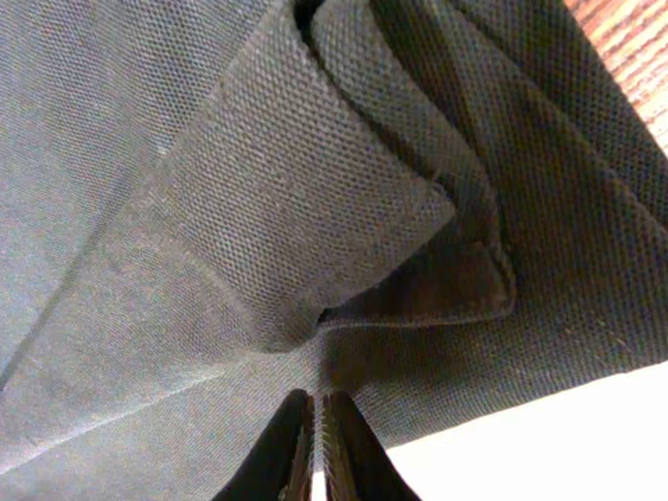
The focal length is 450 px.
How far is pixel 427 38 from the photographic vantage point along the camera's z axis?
7.1cm

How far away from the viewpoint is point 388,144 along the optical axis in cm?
7.3

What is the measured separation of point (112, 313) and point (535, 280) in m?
0.099

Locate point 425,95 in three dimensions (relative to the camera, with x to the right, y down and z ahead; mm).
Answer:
(14, -24, 70)

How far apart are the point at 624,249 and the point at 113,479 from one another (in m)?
0.198

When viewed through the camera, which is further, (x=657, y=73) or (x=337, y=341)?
(x=337, y=341)

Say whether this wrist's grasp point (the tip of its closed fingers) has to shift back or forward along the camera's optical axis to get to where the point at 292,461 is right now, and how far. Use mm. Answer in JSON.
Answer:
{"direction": "back", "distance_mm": 30}

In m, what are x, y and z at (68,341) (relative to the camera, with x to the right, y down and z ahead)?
(-0.076, 0.026, 0.126)

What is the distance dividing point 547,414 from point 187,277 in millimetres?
84

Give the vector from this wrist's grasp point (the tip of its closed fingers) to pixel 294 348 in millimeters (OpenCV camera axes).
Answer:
(-5, -13, 6)

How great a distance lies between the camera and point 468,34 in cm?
7.0

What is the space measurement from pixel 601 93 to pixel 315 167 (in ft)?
0.150

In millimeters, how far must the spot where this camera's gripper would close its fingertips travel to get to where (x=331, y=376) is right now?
16

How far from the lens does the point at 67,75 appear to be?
0.323 ft

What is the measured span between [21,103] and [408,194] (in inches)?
3.88

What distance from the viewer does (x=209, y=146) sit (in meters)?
0.082

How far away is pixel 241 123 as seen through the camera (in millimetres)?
77

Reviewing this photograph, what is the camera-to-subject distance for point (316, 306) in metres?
0.093

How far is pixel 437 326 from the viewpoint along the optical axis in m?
0.094

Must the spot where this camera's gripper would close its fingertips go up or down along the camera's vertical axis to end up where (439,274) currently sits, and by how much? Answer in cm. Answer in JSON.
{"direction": "up", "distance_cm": 3.0}

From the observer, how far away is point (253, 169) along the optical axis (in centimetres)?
7.9

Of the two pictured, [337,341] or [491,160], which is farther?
[337,341]

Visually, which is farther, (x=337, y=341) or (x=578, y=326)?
(x=337, y=341)

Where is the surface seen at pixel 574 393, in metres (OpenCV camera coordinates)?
(0.050, 0.030, 0.096)

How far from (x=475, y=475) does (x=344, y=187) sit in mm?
88
